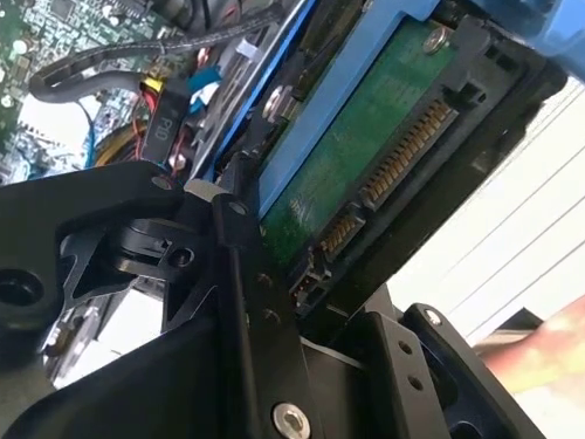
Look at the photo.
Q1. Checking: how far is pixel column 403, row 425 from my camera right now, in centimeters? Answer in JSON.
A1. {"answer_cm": 8}

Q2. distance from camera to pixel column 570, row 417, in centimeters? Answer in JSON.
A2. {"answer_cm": 70}

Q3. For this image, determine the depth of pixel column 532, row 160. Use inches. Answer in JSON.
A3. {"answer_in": 15}

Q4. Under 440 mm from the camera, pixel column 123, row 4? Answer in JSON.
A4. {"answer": true}

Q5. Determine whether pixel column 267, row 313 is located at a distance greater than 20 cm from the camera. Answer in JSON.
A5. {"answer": false}

